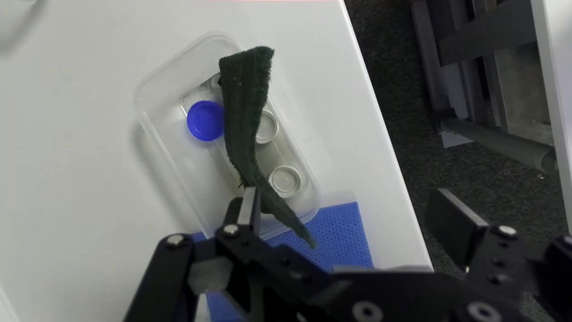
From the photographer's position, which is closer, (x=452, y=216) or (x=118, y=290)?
(x=452, y=216)

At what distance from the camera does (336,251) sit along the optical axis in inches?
12.30

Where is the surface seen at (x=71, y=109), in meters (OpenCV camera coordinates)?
(-0.251, -0.062, 0.383)

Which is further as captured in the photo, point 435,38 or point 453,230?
point 435,38

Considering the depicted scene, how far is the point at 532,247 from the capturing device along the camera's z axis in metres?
0.12

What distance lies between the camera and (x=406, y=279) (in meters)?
0.10

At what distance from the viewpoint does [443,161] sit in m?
1.15

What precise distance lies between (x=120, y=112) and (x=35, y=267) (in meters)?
0.27

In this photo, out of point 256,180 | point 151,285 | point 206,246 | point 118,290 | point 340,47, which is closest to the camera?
point 151,285

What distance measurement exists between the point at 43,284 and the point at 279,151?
401 mm

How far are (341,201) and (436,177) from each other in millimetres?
971

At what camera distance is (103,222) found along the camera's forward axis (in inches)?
16.09

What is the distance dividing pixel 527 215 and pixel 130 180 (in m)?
1.26

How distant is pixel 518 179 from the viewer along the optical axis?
1110 millimetres

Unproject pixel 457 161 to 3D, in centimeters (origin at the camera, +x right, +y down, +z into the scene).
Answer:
(59.3, -0.2, 113.7)

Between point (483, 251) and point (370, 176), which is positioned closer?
point (483, 251)

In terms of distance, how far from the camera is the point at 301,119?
1.033ft

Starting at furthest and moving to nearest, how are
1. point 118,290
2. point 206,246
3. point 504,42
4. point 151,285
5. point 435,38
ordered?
point 435,38 > point 504,42 > point 118,290 > point 206,246 > point 151,285

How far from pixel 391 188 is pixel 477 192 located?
1.02 metres

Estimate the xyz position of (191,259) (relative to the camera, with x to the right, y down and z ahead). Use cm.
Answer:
(-3.0, 3.0, 10.1)

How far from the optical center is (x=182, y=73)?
336 millimetres

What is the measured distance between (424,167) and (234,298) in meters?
1.17

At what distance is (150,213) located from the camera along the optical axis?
0.39 metres
